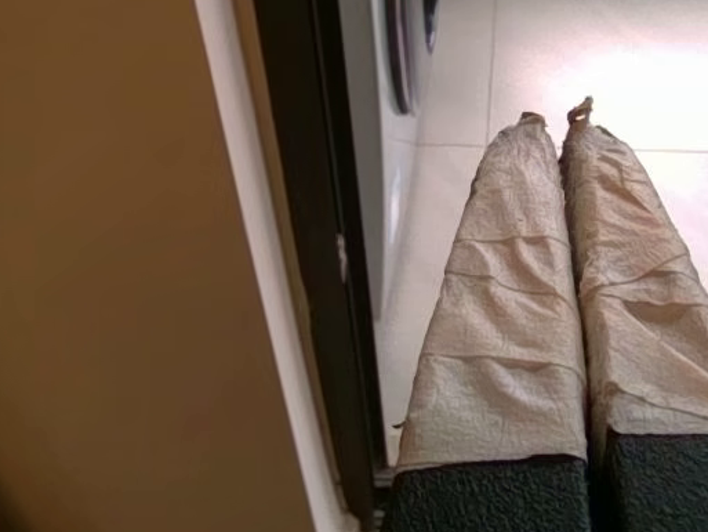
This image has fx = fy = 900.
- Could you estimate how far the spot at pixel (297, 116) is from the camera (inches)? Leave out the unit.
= 25.4
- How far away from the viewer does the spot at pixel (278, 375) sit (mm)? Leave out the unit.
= 713
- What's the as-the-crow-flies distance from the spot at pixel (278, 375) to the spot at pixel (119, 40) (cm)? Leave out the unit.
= 29.5
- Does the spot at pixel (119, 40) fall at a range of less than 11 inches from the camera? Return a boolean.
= False
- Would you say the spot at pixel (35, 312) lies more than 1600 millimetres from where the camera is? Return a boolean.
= False
